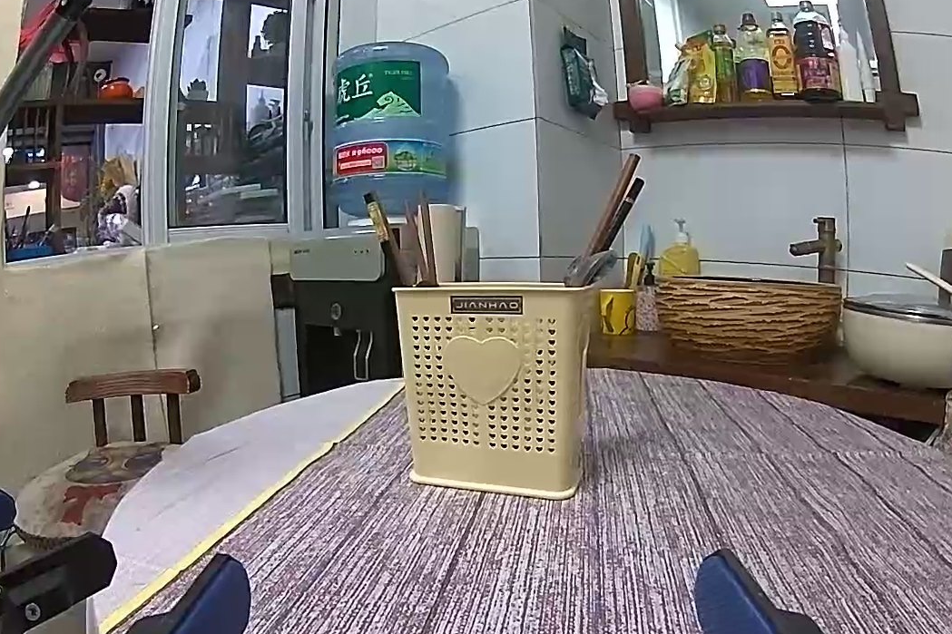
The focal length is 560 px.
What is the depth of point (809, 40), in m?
0.870
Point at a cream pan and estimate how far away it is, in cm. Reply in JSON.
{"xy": [917, 344], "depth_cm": 63.1}
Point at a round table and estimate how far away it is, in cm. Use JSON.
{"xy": [563, 629], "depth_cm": 25.7}
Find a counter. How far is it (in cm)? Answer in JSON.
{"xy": [790, 375], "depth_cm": 79.4}
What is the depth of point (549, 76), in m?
1.066
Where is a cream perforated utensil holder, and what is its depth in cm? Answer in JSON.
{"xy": [495, 389], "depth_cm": 40.3}
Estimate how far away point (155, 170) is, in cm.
95.3
